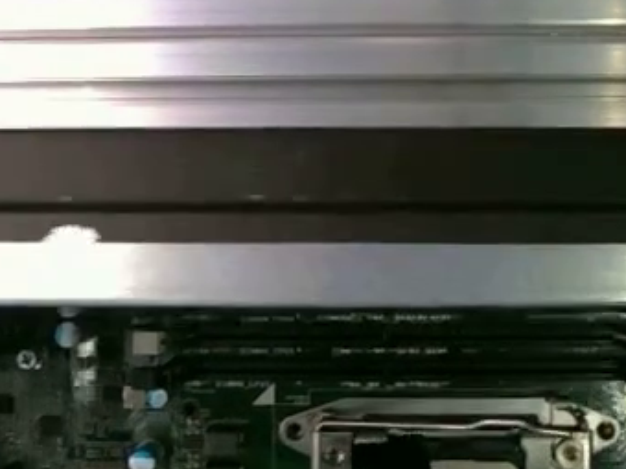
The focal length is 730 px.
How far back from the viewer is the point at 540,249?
7.4 cm

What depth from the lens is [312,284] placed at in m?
0.08

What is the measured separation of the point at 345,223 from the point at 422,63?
193 mm

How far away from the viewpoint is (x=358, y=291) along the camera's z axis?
7.6 cm

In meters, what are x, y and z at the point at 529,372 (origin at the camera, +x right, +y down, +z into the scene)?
(0.065, 0.042, 0.220)

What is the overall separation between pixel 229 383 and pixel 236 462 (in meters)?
0.02

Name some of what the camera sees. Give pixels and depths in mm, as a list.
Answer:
- cpu cover (444, 411): 221 mm

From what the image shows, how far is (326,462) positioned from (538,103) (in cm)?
14.1

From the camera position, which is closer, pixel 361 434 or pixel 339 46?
pixel 361 434

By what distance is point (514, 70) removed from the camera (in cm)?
25.3

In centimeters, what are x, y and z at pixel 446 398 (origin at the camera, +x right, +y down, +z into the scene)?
(4.0, 4.9, 22.1)

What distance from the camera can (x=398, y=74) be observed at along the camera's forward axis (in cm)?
25.6

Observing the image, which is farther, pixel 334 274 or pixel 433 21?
pixel 433 21

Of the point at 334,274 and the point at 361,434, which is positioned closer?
the point at 334,274

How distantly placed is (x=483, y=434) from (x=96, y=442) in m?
0.12

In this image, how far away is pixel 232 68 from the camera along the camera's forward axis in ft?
0.85

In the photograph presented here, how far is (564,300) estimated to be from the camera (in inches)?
2.93

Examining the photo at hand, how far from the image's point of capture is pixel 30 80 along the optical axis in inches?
10.31
